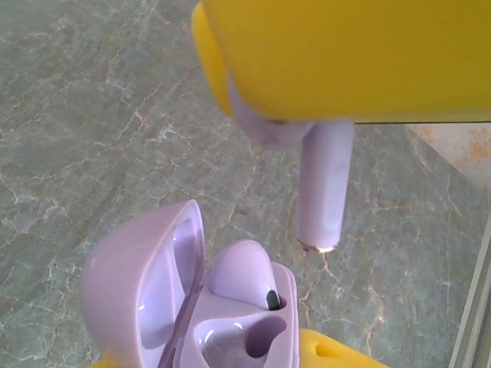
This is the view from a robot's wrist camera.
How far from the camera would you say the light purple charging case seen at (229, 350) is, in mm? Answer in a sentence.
The light purple charging case seen at (229, 350) sits 73mm from the camera.
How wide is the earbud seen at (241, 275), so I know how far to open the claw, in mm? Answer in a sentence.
From the image, the width of the earbud seen at (241, 275) is estimated at 12mm.
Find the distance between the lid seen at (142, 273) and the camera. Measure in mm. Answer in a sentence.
The z-distance from the camera to the lid seen at (142, 273) is 63mm.
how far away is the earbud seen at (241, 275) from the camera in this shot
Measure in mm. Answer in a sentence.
The camera is separated from the earbud seen at (241, 275) by 80mm.
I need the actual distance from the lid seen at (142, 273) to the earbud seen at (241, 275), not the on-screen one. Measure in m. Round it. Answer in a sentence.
A straight line from the lid seen at (142, 273) to the earbud seen at (241, 275) would be 0.02m long.
